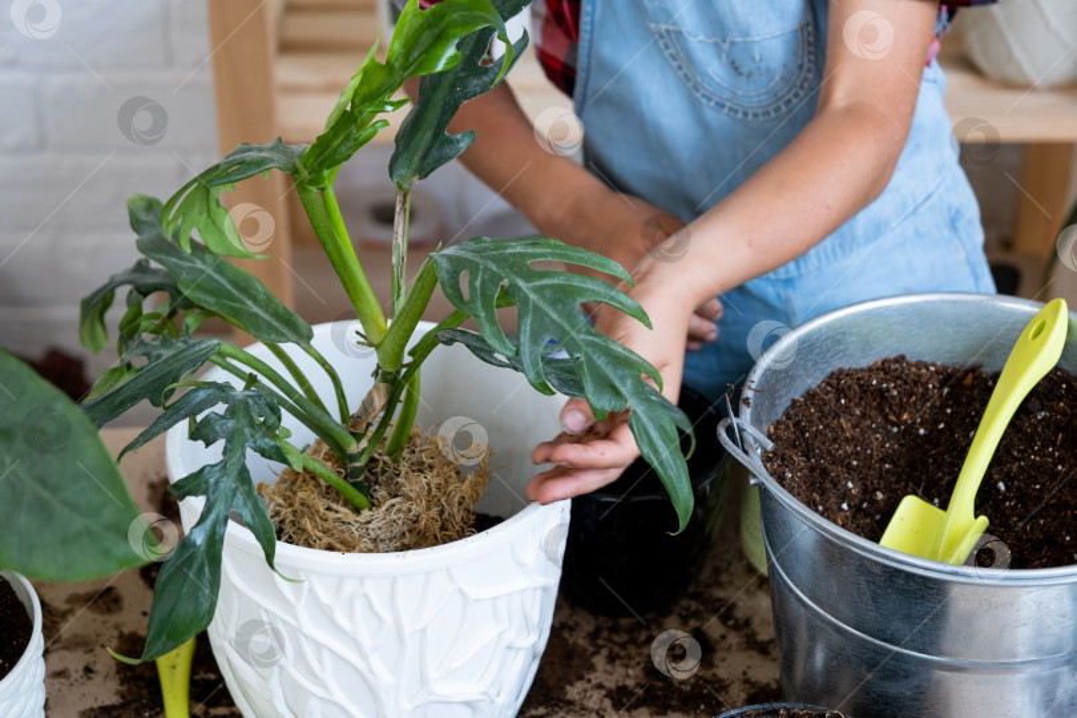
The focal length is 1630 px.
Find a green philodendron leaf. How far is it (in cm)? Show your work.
Location: (569, 333)
Opposite edges: (471, 239), (692, 505)
Span in the image = √((692 − 471)² + (505 − 239)²) = 346 px
True span ≈ 18.2 cm
Distance from the camera = focal length × true span / span in the image = 1630 × 18.2 / 346 = 85.7 cm
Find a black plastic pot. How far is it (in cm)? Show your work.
Location: (641, 529)
Opposite edges: (588, 609), (718, 415)
Span in the image = √((718 − 588)² + (609 − 415)²) = 234 px
True span ≈ 15.6 cm
Distance from the camera = focal length × true span / span in the image = 1630 × 15.6 / 234 = 108.7 cm
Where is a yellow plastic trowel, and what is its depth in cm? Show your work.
Location: (999, 411)
Opposite edges: (919, 555), (1063, 302)
Span in the image = √((1063 − 919)² + (555 − 302)²) = 291 px
True span ≈ 17.9 cm
Distance from the camera = focal length × true span / span in the image = 1630 × 17.9 / 291 = 100.3 cm
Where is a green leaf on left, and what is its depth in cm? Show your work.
Location: (221, 504)
Opposite edges: (165, 653), (255, 384)
Span in the image = √((255 − 165)² + (653 − 384)²) = 284 px
True span ≈ 14.4 cm
Distance from the camera = focal length × true span / span in the image = 1630 × 14.4 / 284 = 82.6 cm
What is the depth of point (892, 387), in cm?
107.4
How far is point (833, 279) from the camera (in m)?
1.35
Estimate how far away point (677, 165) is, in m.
1.37
